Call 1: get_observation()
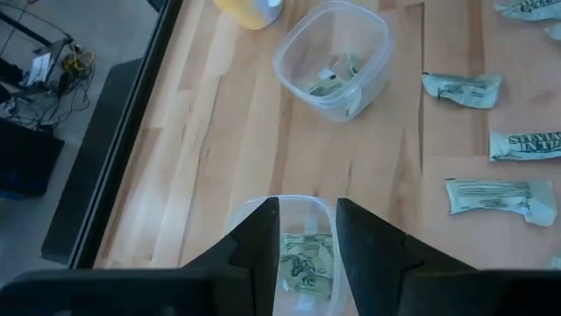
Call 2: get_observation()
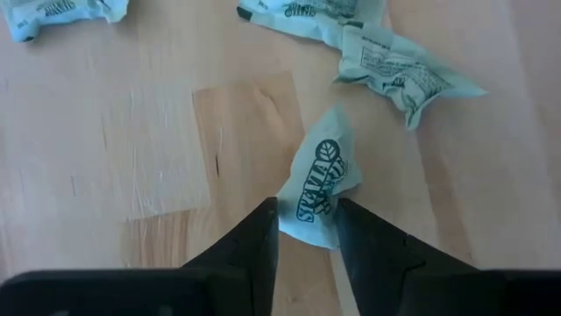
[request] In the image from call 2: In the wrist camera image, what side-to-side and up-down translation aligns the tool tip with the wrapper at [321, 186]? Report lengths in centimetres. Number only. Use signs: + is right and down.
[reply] (+0.3, -1.2)
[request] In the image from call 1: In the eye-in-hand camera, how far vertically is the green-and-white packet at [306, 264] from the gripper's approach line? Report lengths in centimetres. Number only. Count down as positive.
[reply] +9.0
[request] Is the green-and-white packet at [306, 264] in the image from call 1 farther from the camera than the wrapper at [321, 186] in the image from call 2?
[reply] yes
